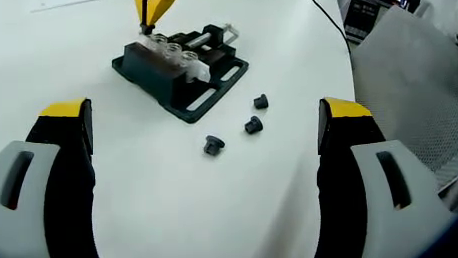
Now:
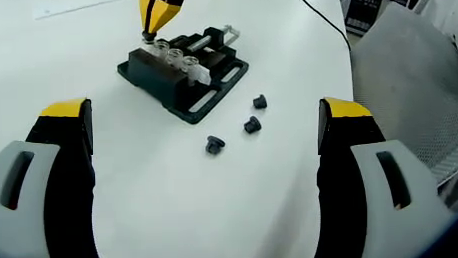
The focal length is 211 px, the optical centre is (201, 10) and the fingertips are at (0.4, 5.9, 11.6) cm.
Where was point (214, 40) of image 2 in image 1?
[213, 38]
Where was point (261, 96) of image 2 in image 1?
[262, 96]
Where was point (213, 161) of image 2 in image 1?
[212, 161]
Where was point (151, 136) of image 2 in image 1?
[148, 134]
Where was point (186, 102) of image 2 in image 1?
[184, 100]
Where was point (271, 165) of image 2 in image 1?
[273, 166]
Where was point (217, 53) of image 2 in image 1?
[216, 51]
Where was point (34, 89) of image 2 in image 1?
[27, 81]
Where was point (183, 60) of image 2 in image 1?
[182, 55]
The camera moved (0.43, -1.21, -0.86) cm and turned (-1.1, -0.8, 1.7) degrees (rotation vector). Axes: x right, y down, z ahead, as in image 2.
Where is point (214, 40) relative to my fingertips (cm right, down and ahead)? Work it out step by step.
Same point in image 1: (213, 38)
Lens distortion: small
Without the rotation = (213, 38) rotated by (1.1, 0.8, -1.7) degrees = (217, 34)
Parallax in y = 34 − 40 = -6 px, too small to triangulate
Depth ≈ 33.1 cm
Right of the camera = (x − centre x) × depth ÷ focal length = (214 − 201) × 33.1 ÷ 211 = 2.0 cm
Down from the camera = (y − centre y) × depth ÷ focal length = (40 − 10) × 33.1 ÷ 211 = 4.7 cm
Offset = (right, down, depth) − fingertips = (2.0, 4.7, 33.1) − (0.4, 5.9, 11.6) = (1.6, -1.2, 21.5) cm
Between the fingers? no
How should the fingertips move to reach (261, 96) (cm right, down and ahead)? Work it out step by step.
Same point in image 1: (262, 96)
Lens distortion: too large to triangulate
Depth ≈ 24.1 cm
Right of the camera ≈ 7.5 cm
Down from the camera ≈ 10.7 cm
Offset = (right, down, depth) − fingertips = (7.5, 10.7, 24.1) − (0.4, 5.9, 11.6) = (7.1, 4.8, 12.5) cm
Between the fingers? no
